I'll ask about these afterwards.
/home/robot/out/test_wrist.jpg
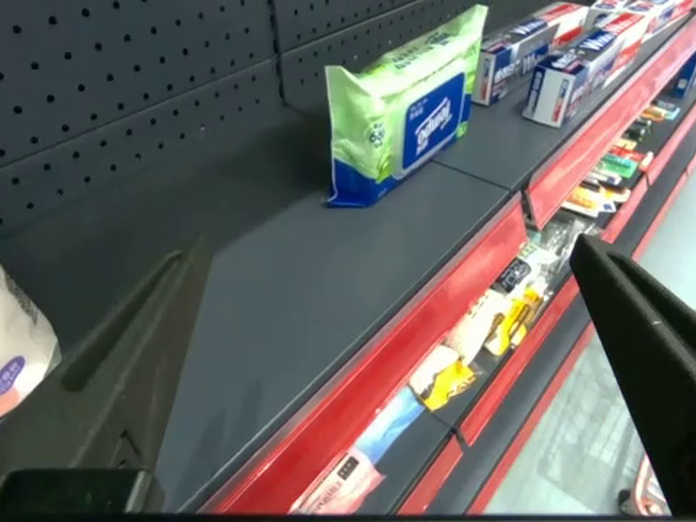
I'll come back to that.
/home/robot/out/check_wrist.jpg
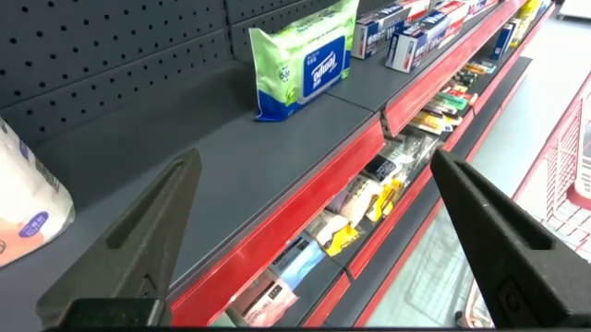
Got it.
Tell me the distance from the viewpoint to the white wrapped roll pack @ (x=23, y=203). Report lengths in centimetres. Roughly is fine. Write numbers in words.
twenty-four centimetres
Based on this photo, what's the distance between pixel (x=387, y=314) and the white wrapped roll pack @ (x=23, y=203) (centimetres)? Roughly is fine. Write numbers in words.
one hundred fourteen centimetres
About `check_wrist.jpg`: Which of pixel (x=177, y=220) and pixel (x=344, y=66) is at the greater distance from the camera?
pixel (x=344, y=66)
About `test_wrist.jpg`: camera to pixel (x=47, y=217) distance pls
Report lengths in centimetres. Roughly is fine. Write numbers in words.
forty-two centimetres
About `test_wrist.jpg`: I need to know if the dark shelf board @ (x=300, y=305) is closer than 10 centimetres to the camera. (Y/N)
N
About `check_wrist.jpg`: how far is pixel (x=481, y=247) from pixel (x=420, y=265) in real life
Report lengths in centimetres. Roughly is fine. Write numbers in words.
one hundred twenty-eight centimetres
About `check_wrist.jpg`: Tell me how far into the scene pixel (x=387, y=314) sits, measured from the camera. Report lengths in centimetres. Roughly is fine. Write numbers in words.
one hundred ten centimetres
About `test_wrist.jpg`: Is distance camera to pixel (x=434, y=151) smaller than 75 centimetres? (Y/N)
Y
